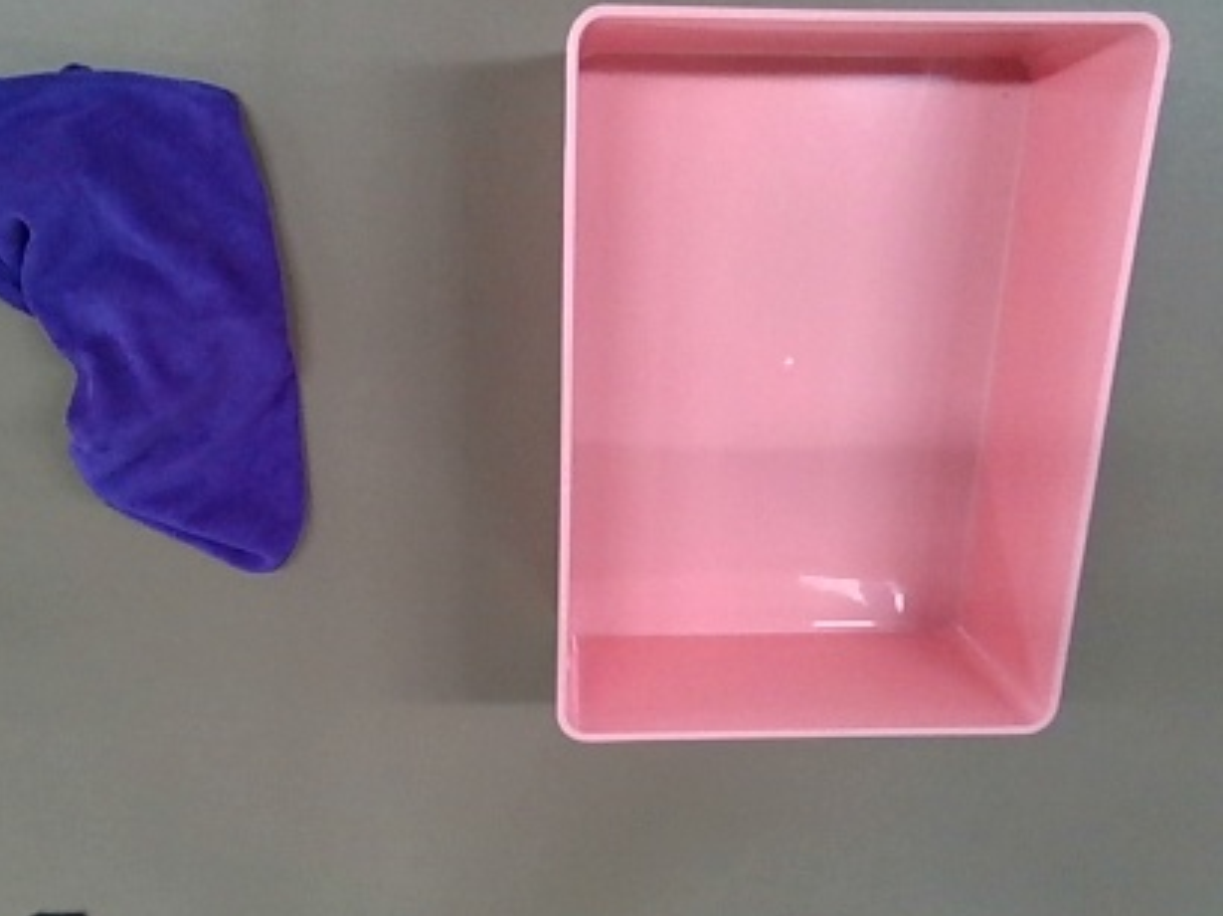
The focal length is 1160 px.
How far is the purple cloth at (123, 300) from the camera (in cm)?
55.1
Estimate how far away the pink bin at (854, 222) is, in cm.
53.3
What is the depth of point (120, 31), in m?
0.531
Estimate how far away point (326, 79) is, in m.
0.541
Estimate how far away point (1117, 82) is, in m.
0.478
